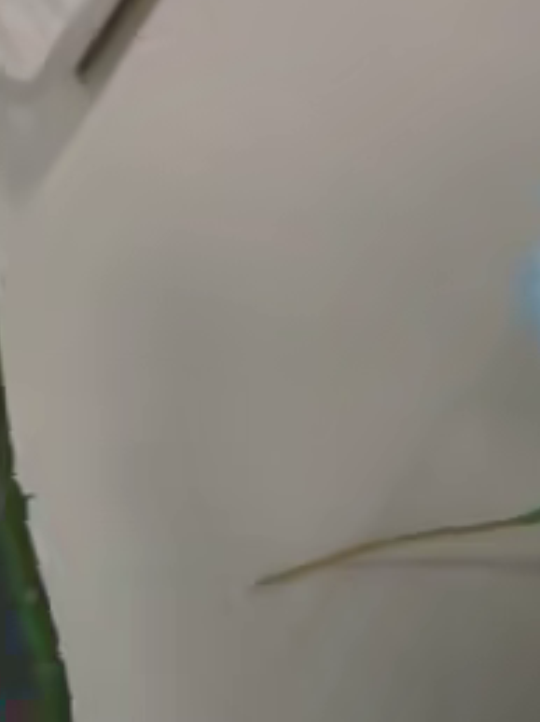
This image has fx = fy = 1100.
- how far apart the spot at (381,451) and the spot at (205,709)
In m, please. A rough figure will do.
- Somewhere around 0.13 metres.
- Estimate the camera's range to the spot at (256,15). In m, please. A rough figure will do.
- About 0.64 metres.
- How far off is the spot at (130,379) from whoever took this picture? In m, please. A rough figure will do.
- 0.60 metres or so.
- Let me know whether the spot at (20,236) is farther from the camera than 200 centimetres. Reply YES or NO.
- NO
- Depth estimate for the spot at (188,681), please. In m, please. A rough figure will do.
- 0.48 metres from the camera.
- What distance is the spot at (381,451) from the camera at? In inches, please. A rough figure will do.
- Estimated at 17 inches.
